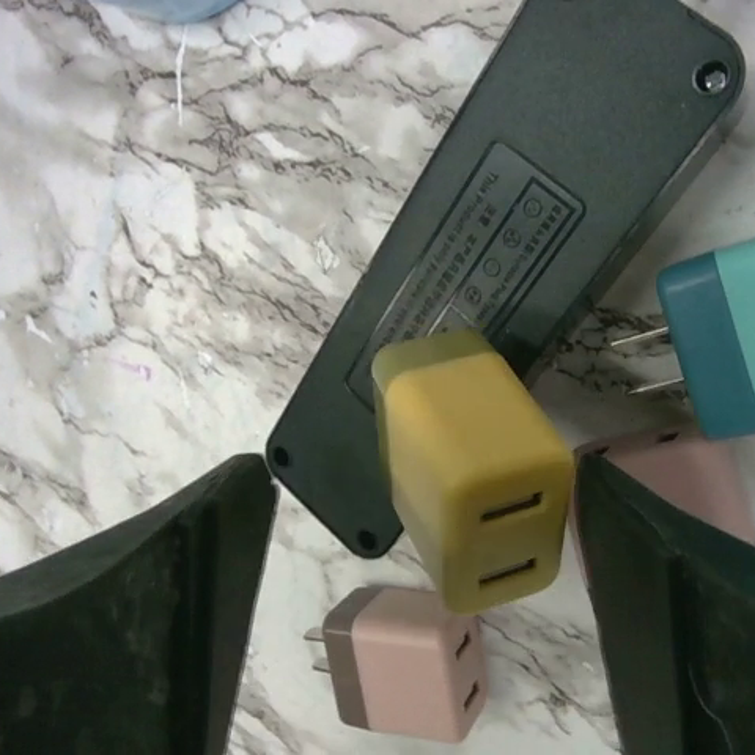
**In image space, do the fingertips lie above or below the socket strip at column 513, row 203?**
below

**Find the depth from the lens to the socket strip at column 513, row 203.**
151 mm

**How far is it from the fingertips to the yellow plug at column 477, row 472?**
32 mm

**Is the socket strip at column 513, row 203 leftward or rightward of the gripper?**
right

